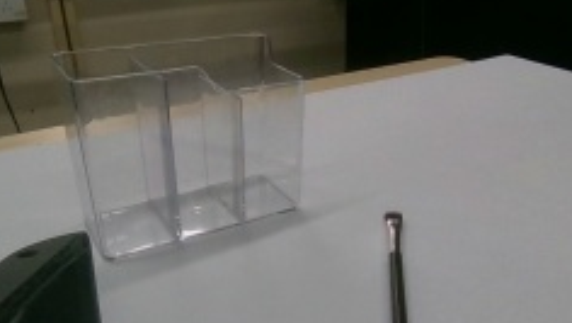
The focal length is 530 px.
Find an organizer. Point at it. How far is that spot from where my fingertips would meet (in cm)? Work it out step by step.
Where the fingertips would meet: at (341, 251), depth ≈ 11.4 cm
Organizer: at (187, 105), depth ≈ 27.1 cm
Ahead = object depth − fingertip depth = 27.1 − 11.4 = 15.7 cm
Right of the fingertips ≈ -6.6 cm
Down from the fingertips ≈ -6.4 cm
Total distance = √(ahead² + right² + down²) = √(15.7² + (-6.6)² + (-6.4)²) = 18.2 cm
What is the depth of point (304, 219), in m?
0.34
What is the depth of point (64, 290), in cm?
7.9
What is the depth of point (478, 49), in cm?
141.6
